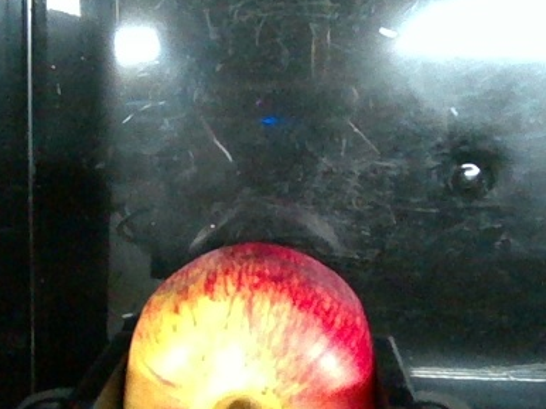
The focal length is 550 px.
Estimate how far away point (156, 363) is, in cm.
12.8
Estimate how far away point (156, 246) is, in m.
0.19
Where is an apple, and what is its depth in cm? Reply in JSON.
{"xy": [251, 387], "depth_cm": 12.8}
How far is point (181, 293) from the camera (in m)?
0.14
